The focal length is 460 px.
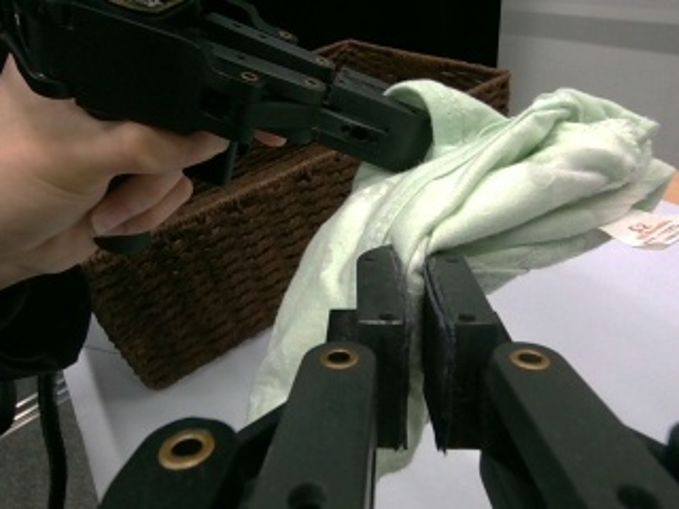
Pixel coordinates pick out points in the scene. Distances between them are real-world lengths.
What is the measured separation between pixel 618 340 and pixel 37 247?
335 mm

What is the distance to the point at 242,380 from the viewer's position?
0.34 m

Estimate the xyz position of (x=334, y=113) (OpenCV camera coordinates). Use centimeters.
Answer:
(-0.1, -4.6, 15.2)

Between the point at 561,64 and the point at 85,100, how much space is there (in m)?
1.65

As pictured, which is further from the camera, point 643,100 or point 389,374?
point 643,100

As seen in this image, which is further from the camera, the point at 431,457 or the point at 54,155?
the point at 431,457

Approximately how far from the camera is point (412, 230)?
0.10m

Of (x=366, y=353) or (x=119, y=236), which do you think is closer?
(x=366, y=353)

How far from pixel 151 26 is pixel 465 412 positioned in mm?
130

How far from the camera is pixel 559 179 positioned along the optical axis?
0.284ft

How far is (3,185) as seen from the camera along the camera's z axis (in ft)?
0.54

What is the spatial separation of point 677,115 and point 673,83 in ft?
0.30

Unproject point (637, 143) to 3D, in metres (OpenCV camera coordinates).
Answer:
(0.060, -0.023, 0.089)

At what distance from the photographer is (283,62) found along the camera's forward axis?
0.16m

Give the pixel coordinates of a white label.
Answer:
(658,225)

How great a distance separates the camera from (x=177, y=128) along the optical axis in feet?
0.48

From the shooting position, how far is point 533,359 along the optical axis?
0.214 ft

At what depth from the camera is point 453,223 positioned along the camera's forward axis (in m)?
0.09

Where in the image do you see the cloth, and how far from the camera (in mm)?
[493,179], 93 mm
